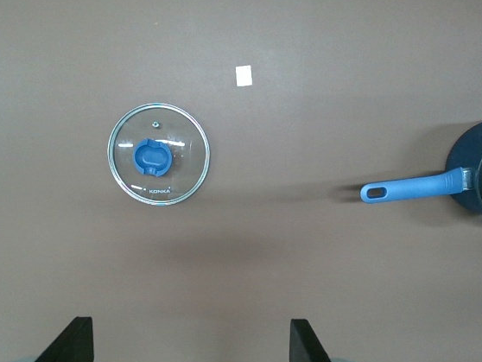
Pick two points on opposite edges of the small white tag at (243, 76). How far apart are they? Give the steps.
True size: about 3.2 cm
Opposite edges: (243, 66), (244, 87)
Size in pixels = sqrt((244 - 243)^2 + (87 - 66)^2) = 21 px
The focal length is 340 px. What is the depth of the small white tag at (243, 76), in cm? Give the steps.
Distance = focal length * true size / size in pixels = 340 * 3.2 / 21 = 51.8 cm
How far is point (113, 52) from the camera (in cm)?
53.4
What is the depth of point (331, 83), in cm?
53.3
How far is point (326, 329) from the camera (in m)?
0.618
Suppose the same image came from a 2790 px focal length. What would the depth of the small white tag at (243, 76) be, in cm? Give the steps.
Distance = focal length * true size / size in pixels = 2790 * 3.2 / 21 = 425.1 cm
